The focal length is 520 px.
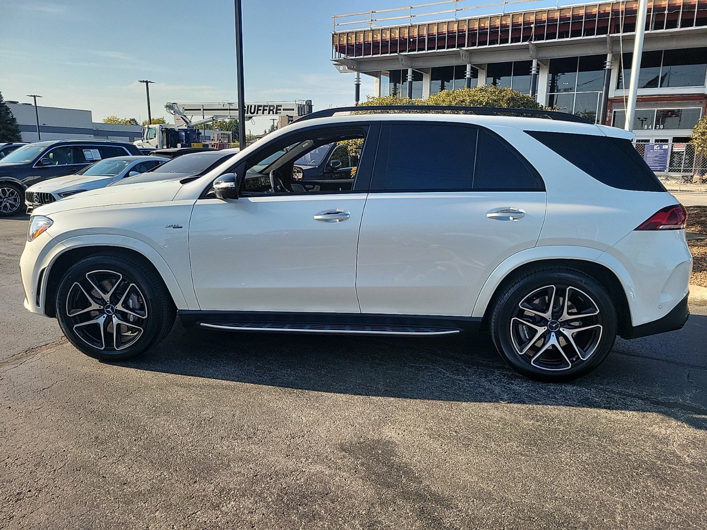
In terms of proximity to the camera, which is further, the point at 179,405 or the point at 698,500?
the point at 179,405

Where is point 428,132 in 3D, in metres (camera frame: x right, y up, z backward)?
(0.56, 0.99, -3.93)

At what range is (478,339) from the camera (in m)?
4.82

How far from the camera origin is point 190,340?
4684mm

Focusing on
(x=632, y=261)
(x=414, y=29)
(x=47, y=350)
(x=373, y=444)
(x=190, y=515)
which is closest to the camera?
(x=190, y=515)

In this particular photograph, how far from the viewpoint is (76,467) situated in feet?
9.08

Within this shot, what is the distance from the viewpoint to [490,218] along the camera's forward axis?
368cm

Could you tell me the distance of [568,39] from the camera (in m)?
29.3

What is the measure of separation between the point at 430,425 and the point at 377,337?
155 centimetres

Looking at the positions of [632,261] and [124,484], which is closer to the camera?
[124,484]

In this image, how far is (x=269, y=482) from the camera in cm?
265

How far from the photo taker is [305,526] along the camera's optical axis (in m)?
2.35

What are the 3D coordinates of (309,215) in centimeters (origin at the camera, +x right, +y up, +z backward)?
(-32, 36, -382)

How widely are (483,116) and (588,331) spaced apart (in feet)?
5.78

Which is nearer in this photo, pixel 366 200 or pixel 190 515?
pixel 190 515

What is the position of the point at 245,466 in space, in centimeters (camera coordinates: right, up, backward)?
(-58, -107, -278)

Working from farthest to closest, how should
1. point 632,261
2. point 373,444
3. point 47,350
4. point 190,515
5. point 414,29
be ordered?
point 414,29
point 47,350
point 632,261
point 373,444
point 190,515

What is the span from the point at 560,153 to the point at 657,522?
2422mm

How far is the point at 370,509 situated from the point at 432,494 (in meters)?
0.33

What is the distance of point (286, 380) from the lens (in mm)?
3834

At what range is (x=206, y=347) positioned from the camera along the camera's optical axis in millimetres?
4512

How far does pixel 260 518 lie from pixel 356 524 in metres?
0.44

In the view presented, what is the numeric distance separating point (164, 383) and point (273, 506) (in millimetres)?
1657
